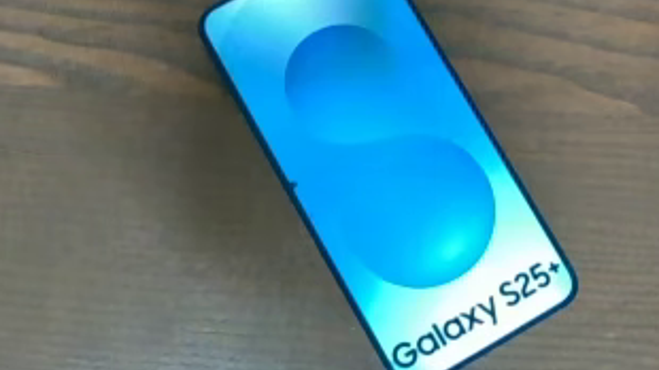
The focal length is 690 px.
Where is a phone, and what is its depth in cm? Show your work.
Pixel: (449, 264)
Opposite edges: (298, 209), (473, 106)
Size in the image = sqrt((473 - 298)**2 + (209 - 106)**2) = 203 px
Physical size ~ 7.5 cm
Depth = focal length * physical size / size in the image = 690 * 7.5 / 203 = 25.5 cm
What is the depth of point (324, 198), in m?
0.249
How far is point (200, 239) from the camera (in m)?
0.255
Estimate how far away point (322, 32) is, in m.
0.257
